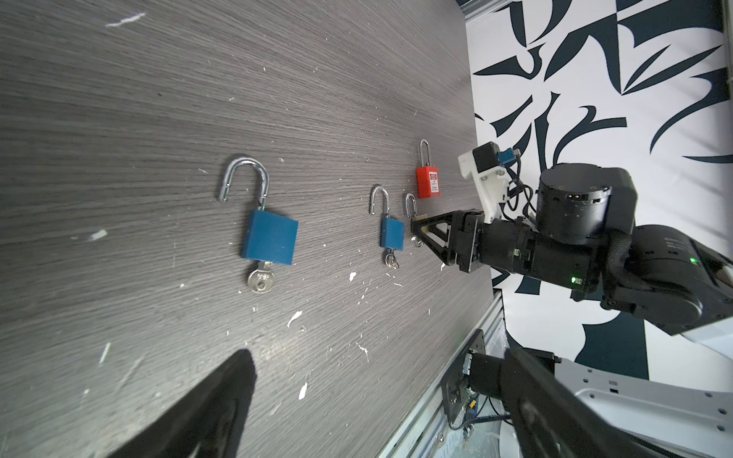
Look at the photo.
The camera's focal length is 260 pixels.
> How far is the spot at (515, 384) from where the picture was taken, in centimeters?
7.8cm
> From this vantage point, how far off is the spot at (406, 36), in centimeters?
41.6cm
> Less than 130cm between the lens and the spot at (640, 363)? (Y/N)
Y
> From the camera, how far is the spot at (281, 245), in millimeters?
200mm
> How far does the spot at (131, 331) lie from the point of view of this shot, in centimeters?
14.2cm
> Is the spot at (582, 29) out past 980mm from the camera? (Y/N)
N
